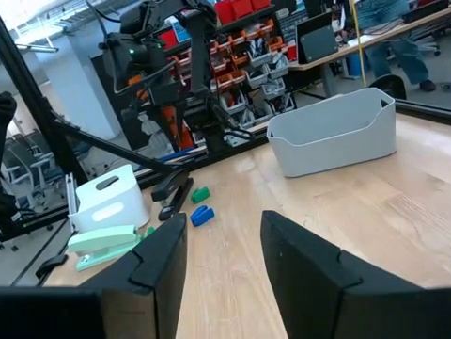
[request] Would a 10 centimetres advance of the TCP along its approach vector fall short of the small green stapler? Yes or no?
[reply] yes
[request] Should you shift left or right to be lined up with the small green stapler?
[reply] left
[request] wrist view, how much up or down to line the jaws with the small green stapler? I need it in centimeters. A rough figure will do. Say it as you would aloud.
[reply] down twenty-three centimetres
